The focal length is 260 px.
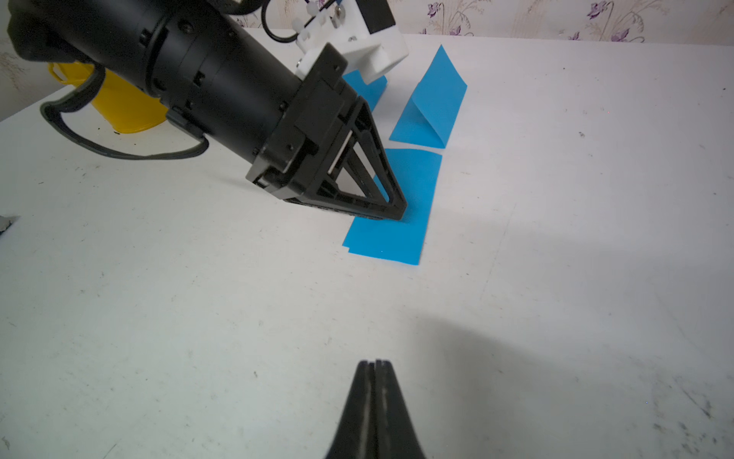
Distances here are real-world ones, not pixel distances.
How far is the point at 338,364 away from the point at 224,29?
183 millimetres

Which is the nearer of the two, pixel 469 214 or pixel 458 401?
pixel 458 401

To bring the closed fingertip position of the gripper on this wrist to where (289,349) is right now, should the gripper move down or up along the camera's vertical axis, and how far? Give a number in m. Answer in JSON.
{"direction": "down", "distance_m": 0.024}

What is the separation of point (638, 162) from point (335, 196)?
10.93 inches

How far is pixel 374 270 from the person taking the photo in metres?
0.196

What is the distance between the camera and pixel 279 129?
132 mm

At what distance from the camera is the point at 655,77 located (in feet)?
1.010

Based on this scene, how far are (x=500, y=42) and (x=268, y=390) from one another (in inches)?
19.67

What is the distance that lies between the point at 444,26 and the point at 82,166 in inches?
21.90

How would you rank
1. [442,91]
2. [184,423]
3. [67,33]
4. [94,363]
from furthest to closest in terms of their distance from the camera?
[442,91]
[94,363]
[184,423]
[67,33]

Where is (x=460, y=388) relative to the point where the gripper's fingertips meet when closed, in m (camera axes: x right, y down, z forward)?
(0.052, 0.037, 0.054)

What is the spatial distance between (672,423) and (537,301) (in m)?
0.076

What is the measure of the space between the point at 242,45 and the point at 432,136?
196mm

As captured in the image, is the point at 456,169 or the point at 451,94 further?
the point at 451,94

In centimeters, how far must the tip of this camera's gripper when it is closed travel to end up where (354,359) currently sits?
7.4

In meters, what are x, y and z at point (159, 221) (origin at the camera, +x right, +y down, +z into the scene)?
(-0.201, -0.006, 0.246)

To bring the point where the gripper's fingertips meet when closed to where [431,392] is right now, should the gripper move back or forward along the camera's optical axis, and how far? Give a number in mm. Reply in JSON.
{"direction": "forward", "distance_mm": 55}

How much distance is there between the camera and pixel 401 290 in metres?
0.186

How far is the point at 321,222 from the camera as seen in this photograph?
0.226m

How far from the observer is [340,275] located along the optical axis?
0.196 metres

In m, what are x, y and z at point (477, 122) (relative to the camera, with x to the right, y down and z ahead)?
(0.119, -0.108, 0.285)

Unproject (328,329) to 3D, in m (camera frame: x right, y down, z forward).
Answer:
(-0.028, 0.065, 0.175)

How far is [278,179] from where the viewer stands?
0.146 m

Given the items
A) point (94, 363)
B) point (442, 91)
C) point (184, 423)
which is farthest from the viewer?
point (442, 91)

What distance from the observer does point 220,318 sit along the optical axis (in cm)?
18.6

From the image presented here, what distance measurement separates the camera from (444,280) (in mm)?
187

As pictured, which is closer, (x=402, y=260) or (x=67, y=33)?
(x=67, y=33)
